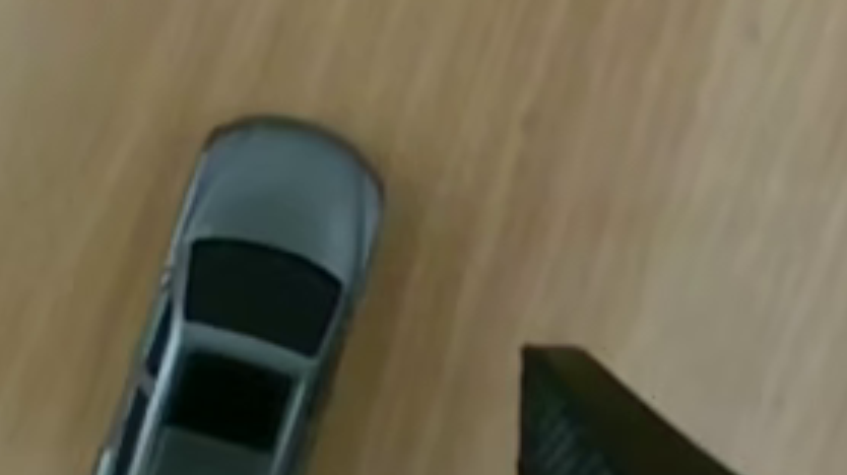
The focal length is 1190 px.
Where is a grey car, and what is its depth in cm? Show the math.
Location: (199, 467)
Edge pixels: (139, 344), (323, 401)
Size in the image = sqrt((323 - 139)^2 + (401 - 344)^2) = 193 px
Actual size ≈ 2.5 cm
Depth = focal length * actual size / size in the image = 1190 * 2.5 / 193 = 15.4 cm
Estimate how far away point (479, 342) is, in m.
0.175
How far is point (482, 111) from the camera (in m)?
0.178
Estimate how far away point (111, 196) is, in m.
0.173
